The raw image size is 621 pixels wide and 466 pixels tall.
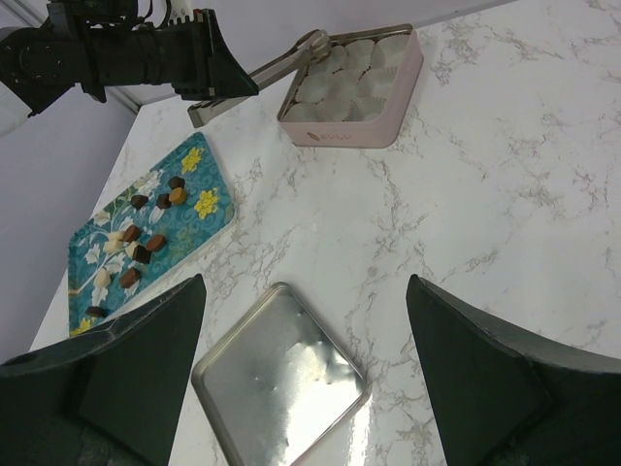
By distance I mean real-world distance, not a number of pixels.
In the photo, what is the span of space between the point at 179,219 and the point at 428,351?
614mm

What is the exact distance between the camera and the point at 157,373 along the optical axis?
104mm

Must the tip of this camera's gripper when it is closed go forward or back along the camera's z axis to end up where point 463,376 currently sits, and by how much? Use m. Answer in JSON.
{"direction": "back", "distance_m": 0.054}

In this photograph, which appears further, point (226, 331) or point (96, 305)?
point (96, 305)

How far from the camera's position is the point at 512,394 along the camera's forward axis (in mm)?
72

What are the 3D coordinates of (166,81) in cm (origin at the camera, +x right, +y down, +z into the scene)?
(-16.4, -17.6, 43.3)

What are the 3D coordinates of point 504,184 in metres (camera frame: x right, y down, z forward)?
(0.225, -0.057, 0.434)

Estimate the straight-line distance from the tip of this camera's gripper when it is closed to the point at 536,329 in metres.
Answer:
0.311

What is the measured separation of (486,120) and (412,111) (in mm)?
104

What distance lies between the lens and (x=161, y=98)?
945 mm

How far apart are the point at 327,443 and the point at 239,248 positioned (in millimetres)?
298

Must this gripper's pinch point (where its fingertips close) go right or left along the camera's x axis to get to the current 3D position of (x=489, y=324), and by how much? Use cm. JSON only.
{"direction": "right", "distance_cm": 4.7}

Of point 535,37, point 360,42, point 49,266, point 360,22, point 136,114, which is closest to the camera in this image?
point 535,37

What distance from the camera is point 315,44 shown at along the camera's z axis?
56.9 centimetres

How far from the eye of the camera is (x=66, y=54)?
34.4cm

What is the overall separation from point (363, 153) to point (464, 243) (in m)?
0.202

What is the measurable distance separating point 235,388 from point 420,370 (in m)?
0.232

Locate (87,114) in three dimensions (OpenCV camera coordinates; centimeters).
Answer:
(-52.7, -28.6, 89.4)

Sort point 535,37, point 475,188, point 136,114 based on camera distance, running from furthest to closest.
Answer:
point 136,114 > point 535,37 > point 475,188

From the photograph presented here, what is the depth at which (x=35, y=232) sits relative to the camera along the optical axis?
0.796m

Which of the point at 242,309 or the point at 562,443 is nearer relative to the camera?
the point at 562,443

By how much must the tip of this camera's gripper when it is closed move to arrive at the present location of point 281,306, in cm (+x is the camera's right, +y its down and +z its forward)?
(-3.4, 7.4, 34.9)

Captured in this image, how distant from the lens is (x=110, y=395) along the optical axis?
0.261ft

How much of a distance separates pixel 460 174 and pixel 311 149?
0.775 feet

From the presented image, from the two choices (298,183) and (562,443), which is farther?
(298,183)

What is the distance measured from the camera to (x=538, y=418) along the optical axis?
0.211 ft

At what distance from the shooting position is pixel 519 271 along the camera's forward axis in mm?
387
